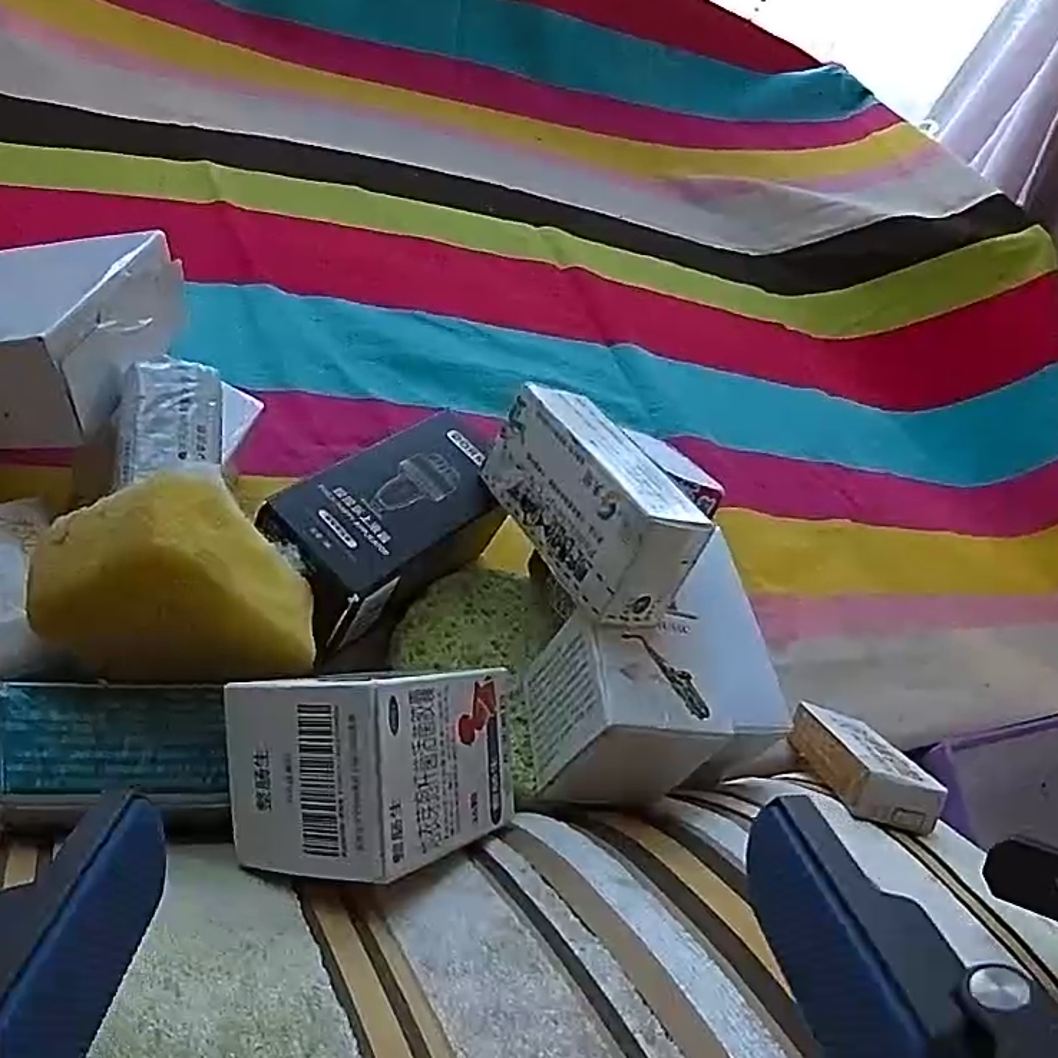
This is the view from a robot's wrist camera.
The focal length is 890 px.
How far should the striped cloth at (432, 148) move left/right, up/down and forward/back, in the camera's frame, to reach where the white box at (351, 776) is? I need it in m.
Answer:
0.007 metres left / 0.302 metres down / 0.345 metres back
if the fingers only open to 0.016 metres, is the white box at (351, 776) too wide for them?
Answer:
yep
Keeping the yellow sponge where it is, which way must the striped cloth at (432, 148) be moved to reach it, right or left?
Answer:
left
